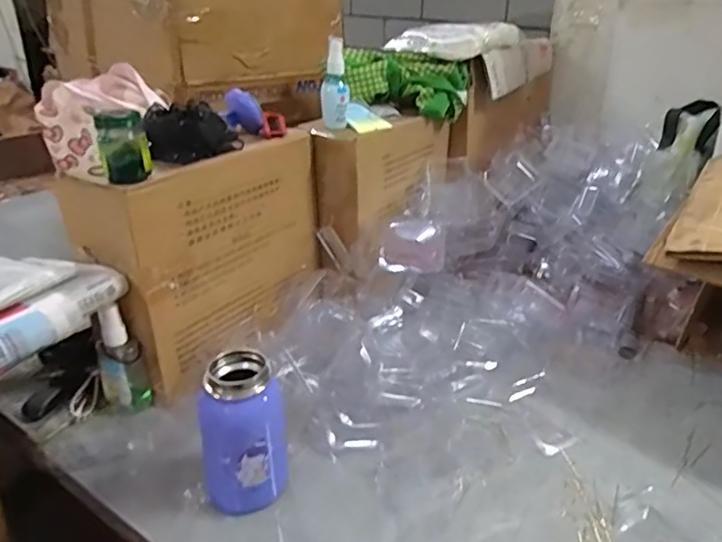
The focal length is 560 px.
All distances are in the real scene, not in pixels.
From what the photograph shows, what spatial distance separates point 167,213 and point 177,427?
9.77 inches

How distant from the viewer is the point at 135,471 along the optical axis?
2.060ft

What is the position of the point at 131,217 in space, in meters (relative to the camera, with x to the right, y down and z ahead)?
(-0.229, -0.057, 0.596)

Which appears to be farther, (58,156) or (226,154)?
(58,156)

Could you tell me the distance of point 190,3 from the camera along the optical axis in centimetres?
85.4

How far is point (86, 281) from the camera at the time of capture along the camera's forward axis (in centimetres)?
62.0

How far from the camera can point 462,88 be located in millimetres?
896

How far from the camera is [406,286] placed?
0.821 meters

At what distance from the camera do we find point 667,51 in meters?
1.040

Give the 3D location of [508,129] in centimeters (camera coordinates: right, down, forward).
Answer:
(28.8, -27.6, 104.7)

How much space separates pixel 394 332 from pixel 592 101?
0.733m

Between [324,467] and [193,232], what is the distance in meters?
0.297

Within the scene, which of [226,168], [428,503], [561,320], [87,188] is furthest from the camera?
[561,320]

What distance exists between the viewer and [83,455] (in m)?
0.643

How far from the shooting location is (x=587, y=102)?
114.1 cm

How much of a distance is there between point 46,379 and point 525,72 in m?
0.922

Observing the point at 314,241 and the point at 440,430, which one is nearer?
the point at 440,430

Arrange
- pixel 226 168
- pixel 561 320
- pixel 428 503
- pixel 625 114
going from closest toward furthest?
pixel 428 503
pixel 226 168
pixel 561 320
pixel 625 114

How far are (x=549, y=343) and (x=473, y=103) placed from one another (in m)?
0.447

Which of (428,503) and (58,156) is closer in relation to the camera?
(428,503)

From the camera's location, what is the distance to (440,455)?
60.8 cm

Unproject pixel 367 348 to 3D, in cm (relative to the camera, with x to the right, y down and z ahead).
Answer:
(1.2, 9.5, 71.0)

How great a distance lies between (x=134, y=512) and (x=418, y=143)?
0.618m
